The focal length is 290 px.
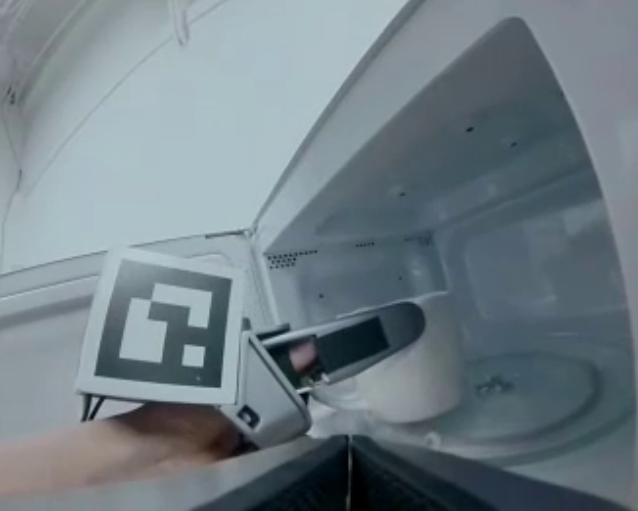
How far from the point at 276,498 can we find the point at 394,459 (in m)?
0.038

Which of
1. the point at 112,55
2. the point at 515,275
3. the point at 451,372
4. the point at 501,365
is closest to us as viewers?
the point at 451,372

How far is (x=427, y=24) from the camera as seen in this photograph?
0.297 ft

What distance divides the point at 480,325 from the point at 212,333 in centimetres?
37.7

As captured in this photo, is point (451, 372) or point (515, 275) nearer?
point (451, 372)

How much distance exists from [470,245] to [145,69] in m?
1.518

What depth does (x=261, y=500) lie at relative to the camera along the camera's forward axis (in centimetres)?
5.8

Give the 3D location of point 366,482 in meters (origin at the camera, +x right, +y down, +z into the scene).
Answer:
(0.015, 0.076, 0.082)

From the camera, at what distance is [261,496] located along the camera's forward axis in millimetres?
59

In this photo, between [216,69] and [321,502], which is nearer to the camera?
[321,502]

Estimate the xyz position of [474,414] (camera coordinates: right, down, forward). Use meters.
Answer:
(0.114, 0.116, 0.181)

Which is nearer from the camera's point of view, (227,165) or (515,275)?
(515,275)

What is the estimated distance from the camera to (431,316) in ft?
0.609

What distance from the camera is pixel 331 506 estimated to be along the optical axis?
8.2 centimetres

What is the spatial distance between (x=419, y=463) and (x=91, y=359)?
12.5 centimetres

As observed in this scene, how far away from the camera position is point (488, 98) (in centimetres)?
10.2

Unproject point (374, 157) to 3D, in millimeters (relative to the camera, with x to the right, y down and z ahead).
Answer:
(27, -50, 145)

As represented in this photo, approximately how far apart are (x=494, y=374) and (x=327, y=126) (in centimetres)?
25.5

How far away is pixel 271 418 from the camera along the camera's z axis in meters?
0.120

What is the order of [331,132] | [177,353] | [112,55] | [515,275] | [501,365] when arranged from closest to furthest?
[177,353] → [331,132] → [501,365] → [515,275] → [112,55]

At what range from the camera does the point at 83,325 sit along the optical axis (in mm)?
238

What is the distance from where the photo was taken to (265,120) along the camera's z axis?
2.818ft

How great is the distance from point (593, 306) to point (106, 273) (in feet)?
1.351
